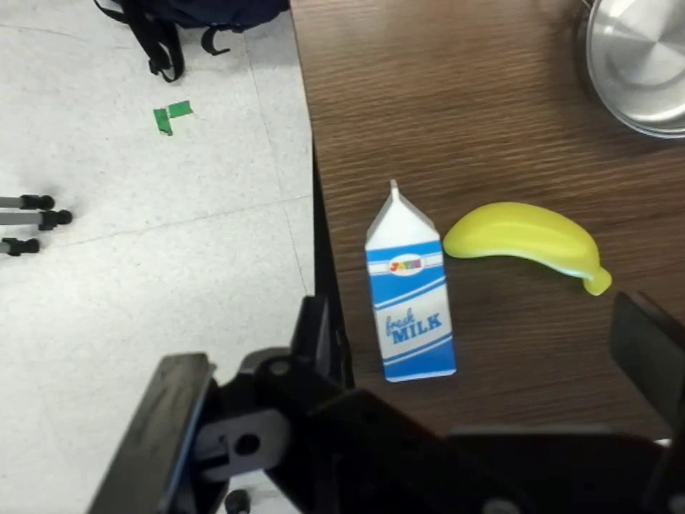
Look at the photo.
(1) Which one is deeper in the image, the floor seen at (170, 300) or the table seen at (434, 107)?
Solution: the floor
(2) How far does the camera sit from the milk carton seen at (412, 307)?
Solution: about 273 mm
(3) How much deeper does the point at (375, 230) sit in the image than the point at (275, 414)?
Solution: about 166 mm
(4) Let me check the distance from the milk carton seen at (412, 307) to the table seen at (434, 107).
Solution: about 114 mm
(5) Which is nearer to the camera, would you say: the point at (606, 121) or the point at (37, 437)?
Solution: the point at (606, 121)
(6) Please tell me the depth of the point at (563, 462) as seen from the camera.
Solution: about 87 mm
